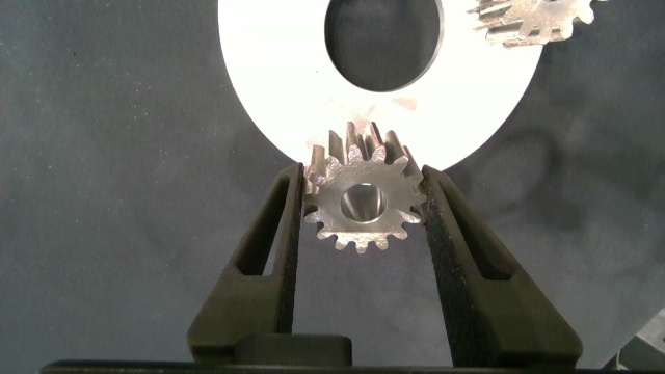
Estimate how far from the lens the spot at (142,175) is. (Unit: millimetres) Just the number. 169
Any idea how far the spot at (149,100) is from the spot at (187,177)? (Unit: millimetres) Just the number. 40
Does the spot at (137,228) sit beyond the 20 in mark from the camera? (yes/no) No
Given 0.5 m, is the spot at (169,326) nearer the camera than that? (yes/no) Yes
